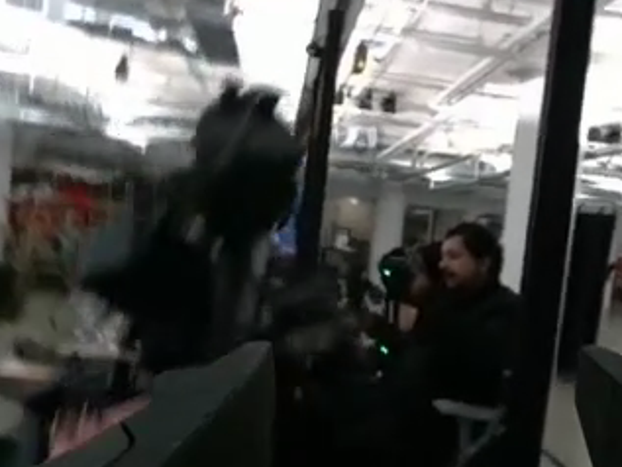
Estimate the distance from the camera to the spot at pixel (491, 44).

4.55 m.

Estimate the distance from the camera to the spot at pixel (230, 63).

5.16 m.

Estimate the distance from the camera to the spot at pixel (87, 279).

0.32 m.

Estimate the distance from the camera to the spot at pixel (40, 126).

5.11 m.

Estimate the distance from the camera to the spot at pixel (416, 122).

5.22 m.

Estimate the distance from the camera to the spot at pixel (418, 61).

4.96 m.

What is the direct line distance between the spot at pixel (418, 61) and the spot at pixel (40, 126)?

2.94 m.

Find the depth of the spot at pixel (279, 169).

0.37 m.

